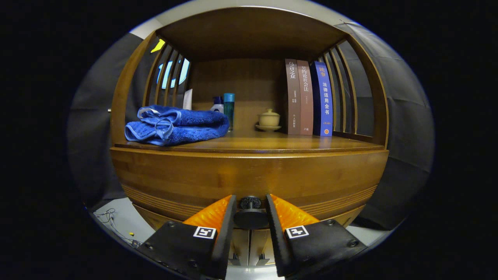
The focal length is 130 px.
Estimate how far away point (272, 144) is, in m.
0.174
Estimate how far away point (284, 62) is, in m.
0.287
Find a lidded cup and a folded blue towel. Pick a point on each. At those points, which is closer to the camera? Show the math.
Lidded cup: at (269, 119), depth ≈ 37.5 cm
Folded blue towel: at (177, 124), depth ≈ 16.0 cm
Comparison: 16.0 < 37.5
Answer: folded blue towel
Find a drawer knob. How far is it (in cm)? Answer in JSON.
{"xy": [250, 212], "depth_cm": 10.6}
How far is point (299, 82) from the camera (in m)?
0.293
